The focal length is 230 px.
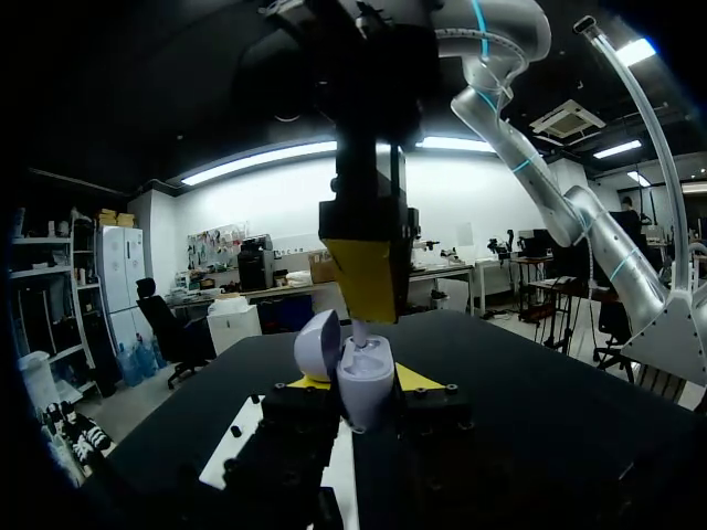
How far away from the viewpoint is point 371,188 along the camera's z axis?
67mm

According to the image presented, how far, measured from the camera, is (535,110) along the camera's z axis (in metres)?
2.18

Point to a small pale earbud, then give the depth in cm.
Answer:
[360, 331], 10.3 cm

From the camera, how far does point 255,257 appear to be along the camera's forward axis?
2470 mm

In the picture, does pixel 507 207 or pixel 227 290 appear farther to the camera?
pixel 507 207

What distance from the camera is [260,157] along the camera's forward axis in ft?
8.19

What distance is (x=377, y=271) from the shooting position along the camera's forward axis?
7.5 cm

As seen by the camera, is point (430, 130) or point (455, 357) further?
point (430, 130)

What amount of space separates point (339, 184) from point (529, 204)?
4486 millimetres

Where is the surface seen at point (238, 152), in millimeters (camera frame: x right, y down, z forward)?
(-1770, -1685, 2442)

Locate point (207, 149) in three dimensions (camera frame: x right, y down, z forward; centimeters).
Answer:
(-237.5, -187.9, 240.2)

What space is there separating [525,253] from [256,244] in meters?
3.31

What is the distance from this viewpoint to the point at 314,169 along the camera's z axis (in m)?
3.02

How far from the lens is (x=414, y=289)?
3185 mm

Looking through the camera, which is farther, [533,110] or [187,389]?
[533,110]

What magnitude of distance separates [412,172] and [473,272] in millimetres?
1717

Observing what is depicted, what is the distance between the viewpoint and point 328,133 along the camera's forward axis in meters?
2.59
